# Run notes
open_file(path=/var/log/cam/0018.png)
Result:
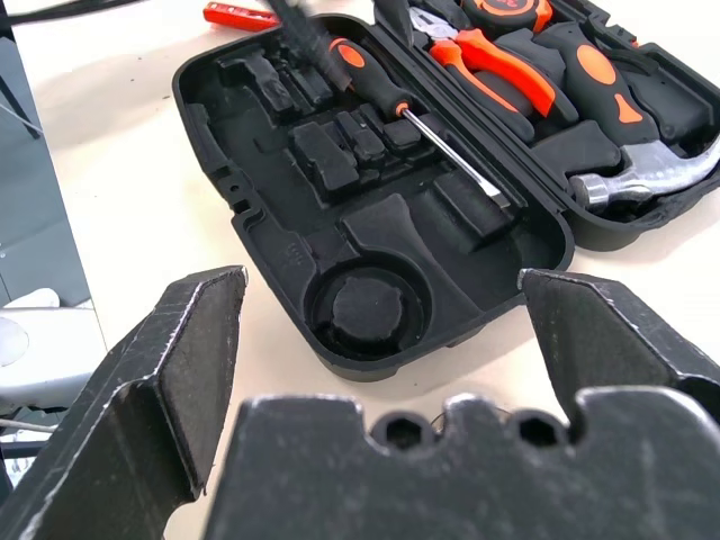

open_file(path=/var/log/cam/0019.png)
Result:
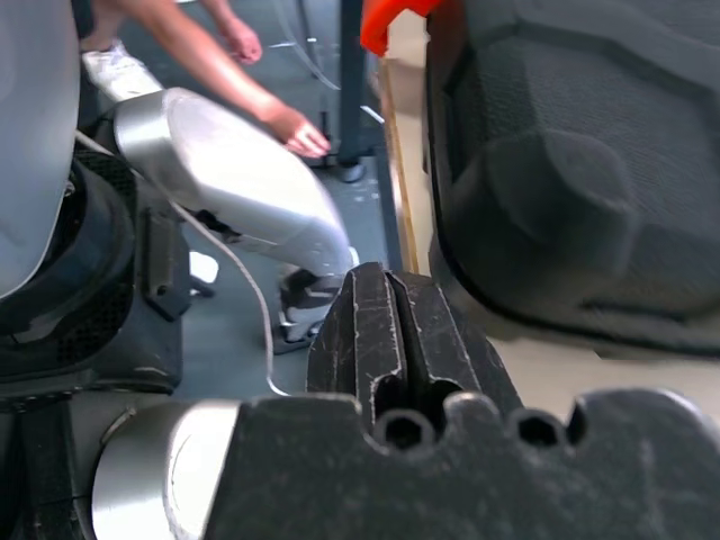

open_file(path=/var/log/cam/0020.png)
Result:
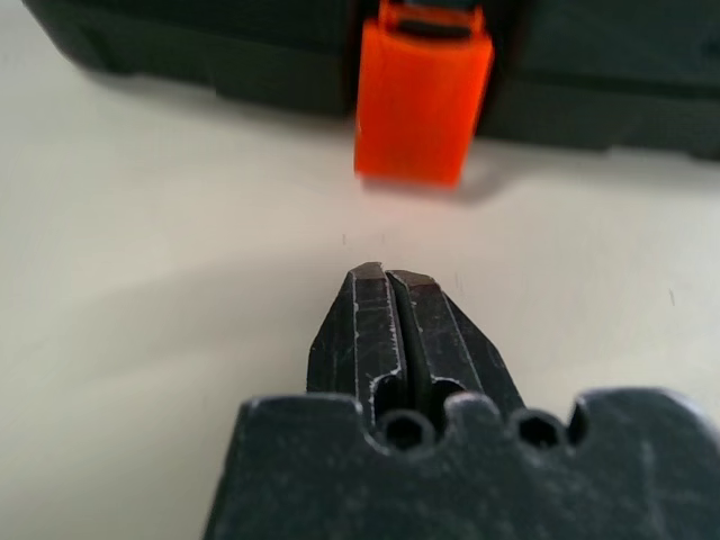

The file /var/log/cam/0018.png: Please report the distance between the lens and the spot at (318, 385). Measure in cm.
20.3 cm.
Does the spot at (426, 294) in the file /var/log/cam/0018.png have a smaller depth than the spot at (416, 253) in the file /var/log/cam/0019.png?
No.
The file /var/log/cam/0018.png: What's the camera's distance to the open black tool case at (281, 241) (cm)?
22.0 cm.
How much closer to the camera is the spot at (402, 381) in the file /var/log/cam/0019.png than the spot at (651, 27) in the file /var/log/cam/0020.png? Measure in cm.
2.9 cm.
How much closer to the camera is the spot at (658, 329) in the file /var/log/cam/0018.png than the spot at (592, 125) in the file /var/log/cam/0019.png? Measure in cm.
3.4 cm.
